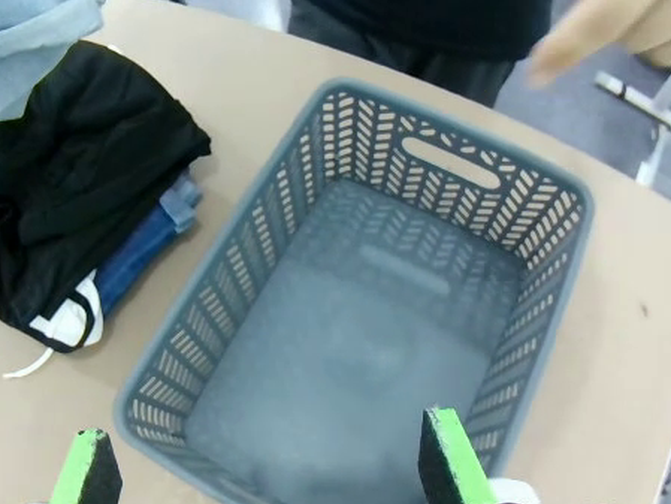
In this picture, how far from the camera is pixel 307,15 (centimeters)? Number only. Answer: 77.5
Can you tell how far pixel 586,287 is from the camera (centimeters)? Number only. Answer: 47.4
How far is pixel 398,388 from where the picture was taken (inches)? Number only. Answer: 16.9
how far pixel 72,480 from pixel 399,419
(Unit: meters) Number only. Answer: 0.345
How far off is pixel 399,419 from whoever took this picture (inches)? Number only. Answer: 16.5
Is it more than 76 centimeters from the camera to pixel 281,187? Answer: no
